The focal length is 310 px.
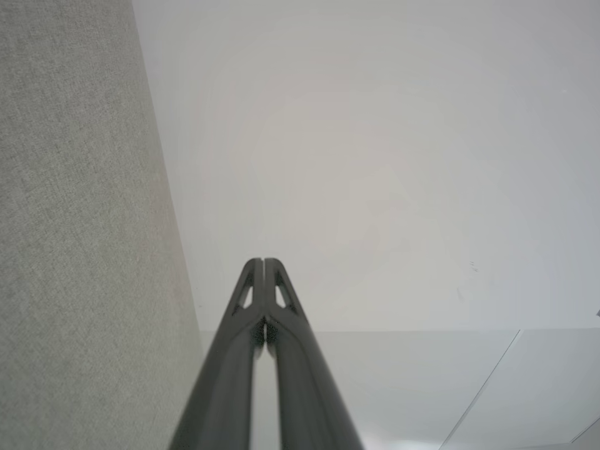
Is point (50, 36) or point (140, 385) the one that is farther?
point (140, 385)

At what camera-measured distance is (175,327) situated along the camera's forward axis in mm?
349

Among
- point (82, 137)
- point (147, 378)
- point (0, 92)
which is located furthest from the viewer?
point (147, 378)

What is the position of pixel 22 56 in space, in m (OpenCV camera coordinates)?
(-0.146, -0.089, 0.138)

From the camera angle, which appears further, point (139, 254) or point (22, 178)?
point (139, 254)

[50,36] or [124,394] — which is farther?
[124,394]

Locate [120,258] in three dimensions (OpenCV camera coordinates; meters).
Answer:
(-0.147, 0.028, 0.236)

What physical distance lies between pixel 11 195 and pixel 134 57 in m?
0.205

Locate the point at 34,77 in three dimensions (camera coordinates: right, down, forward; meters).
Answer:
(-0.146, -0.082, 0.147)

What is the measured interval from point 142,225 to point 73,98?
0.129 meters

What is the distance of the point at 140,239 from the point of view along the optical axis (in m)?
0.275

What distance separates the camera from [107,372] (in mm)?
209

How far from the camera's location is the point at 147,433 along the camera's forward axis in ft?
0.873

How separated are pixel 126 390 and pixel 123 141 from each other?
8.18 inches

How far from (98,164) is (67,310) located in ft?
0.345

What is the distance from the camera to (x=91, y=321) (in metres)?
0.192

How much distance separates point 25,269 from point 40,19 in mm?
142

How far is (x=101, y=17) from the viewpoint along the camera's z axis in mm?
215

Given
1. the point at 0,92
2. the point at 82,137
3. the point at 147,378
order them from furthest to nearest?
the point at 147,378, the point at 82,137, the point at 0,92

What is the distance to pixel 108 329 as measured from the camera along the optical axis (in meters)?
0.212

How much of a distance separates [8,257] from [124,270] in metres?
0.110

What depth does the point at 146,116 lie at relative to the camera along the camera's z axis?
0.988ft

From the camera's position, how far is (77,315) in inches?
7.09
